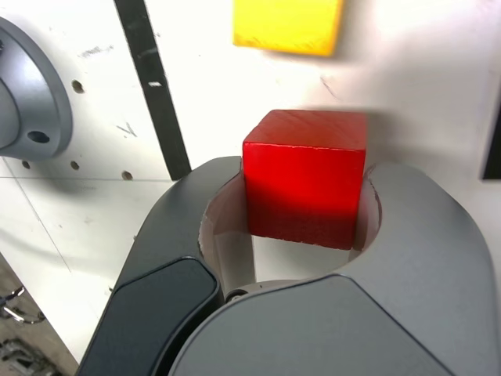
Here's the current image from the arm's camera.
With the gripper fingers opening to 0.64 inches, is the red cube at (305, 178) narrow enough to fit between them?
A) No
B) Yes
A
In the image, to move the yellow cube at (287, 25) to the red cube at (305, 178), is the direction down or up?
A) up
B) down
B
